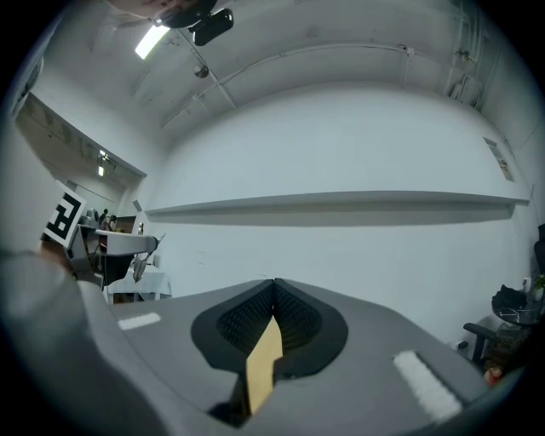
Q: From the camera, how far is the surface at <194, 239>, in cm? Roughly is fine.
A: 111 cm
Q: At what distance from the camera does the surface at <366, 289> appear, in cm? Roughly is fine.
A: 56 cm
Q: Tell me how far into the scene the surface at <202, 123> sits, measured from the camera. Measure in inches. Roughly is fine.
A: 71 in
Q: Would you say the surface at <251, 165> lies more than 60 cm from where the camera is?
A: Yes
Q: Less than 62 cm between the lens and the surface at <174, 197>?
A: No
